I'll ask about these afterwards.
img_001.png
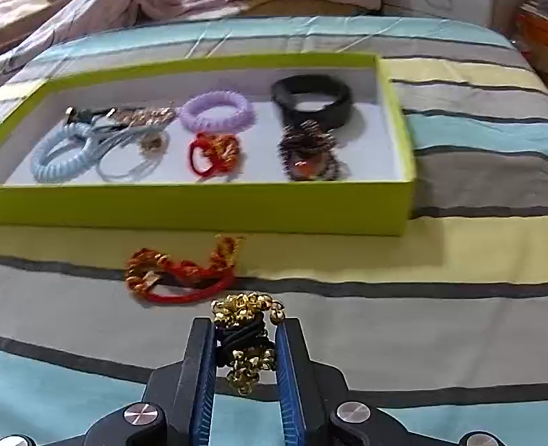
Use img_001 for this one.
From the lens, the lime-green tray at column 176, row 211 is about 206 millimeters away.
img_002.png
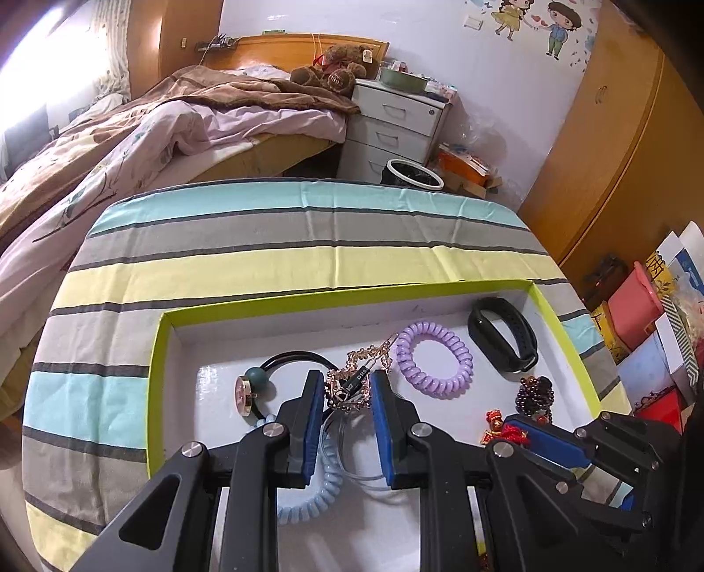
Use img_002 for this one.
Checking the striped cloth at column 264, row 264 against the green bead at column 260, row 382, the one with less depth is the green bead.
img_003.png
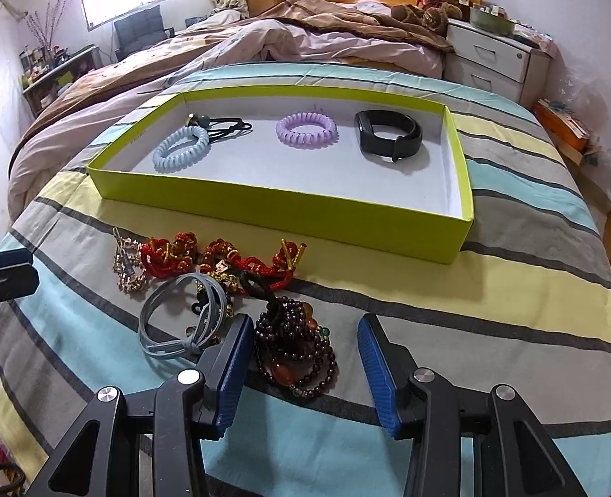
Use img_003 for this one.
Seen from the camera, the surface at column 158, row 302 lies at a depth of 139 millimeters.
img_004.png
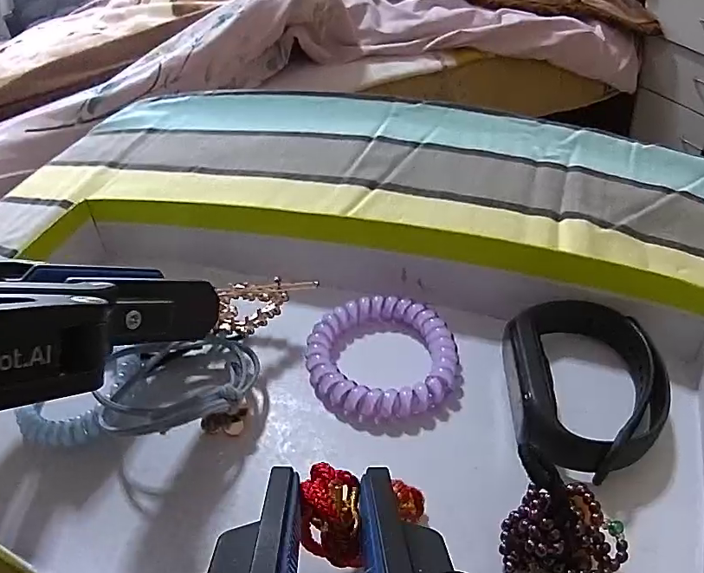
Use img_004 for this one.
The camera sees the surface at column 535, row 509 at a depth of 118 millimeters.
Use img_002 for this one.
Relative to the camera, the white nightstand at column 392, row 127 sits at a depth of 968 millimeters.
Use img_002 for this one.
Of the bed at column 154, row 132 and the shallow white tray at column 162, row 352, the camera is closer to the shallow white tray.
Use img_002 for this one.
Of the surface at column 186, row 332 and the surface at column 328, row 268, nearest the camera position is the surface at column 186, row 332.
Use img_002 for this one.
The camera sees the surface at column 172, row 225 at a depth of 205 millimeters.
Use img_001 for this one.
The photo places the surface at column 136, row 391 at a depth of 154 millimeters.
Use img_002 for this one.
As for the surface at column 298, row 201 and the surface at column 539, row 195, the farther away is the surface at column 539, row 195.
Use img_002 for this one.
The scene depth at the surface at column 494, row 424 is 135 millimeters.
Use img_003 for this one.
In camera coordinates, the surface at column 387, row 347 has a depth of 92 millimeters.
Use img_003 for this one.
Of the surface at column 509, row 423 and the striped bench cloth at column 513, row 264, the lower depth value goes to the surface at column 509, row 423.
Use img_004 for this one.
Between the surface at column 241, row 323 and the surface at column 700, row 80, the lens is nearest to the surface at column 241, row 323.
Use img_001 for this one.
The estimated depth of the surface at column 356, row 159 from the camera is 249 millimeters.
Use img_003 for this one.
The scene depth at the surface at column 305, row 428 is 97 millimeters.
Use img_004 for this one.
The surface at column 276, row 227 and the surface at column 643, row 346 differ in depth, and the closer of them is the surface at column 643, row 346.
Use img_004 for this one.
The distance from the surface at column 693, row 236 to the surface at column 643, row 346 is 116 millimeters.
